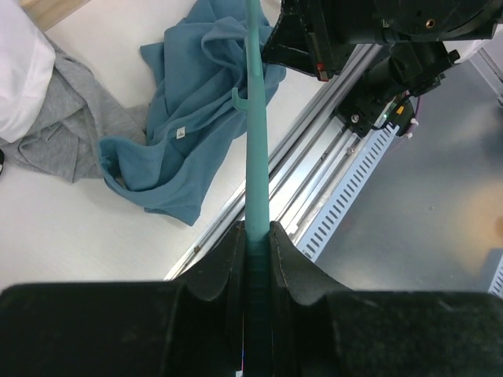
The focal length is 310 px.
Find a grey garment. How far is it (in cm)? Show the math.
Position in the image: (79, 114)
Endpoints: (53, 174), (102, 87)
Size in the image = √((102 - 53)² + (174 - 87)²) = 100 px
Physical size ≈ 11.5 cm
Distance from the camera = focal length × physical size / size in the image = 310 × 11.5 / 100 = 35.6 cm
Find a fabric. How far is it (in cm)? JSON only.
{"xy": [27, 54], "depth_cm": 28.3}
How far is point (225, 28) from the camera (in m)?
0.37
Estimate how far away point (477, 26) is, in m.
0.17
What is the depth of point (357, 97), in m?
0.51
